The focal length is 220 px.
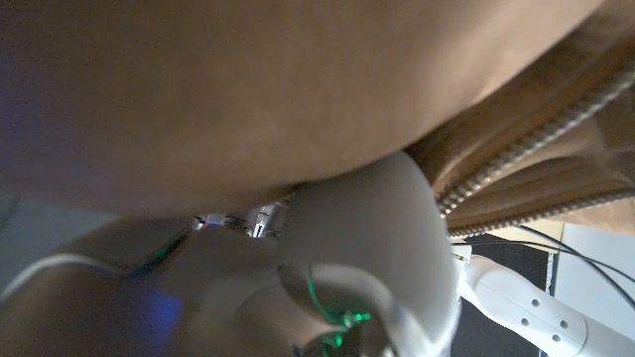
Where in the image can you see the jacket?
(297,89)

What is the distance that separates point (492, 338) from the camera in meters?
1.417
